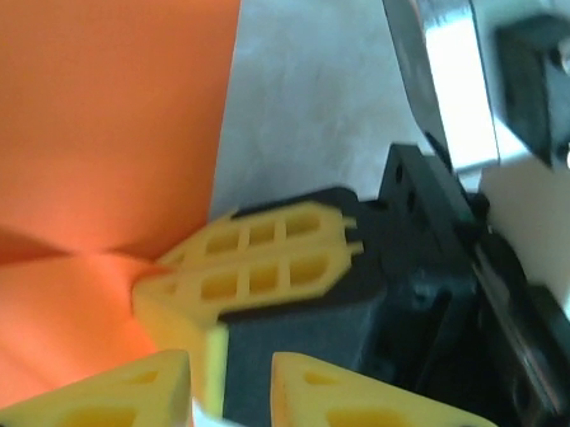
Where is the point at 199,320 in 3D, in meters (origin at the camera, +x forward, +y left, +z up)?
(0.119, 0.021, -0.026)

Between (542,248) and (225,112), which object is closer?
(542,248)

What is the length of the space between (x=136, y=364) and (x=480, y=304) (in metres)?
0.079

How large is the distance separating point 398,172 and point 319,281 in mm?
45

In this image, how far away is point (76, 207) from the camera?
0.411 ft

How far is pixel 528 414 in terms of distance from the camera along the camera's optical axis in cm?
9.9

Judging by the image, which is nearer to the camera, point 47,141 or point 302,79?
point 47,141

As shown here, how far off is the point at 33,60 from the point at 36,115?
1.3 cm

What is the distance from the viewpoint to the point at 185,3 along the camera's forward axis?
0.443 feet

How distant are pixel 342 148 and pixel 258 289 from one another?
3.89 inches

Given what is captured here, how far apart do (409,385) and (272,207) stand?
0.063 meters

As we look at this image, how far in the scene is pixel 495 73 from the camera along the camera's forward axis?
10.1 centimetres

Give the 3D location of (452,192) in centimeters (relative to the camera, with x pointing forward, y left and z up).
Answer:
(13.7, -4.4, 0.6)

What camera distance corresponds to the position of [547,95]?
8.7 cm

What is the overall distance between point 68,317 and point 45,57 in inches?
2.67

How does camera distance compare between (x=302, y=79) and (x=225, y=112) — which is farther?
(x=302, y=79)

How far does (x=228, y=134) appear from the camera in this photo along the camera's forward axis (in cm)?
15.9

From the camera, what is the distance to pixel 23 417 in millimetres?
63

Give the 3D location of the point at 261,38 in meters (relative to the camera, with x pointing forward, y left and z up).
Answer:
(0.160, 0.008, 0.057)

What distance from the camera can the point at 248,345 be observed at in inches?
4.55

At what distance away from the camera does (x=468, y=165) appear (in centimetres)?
11.1

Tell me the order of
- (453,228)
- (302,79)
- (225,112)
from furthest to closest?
(302,79)
(225,112)
(453,228)

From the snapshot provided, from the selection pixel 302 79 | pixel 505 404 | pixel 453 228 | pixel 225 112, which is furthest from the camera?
pixel 302 79
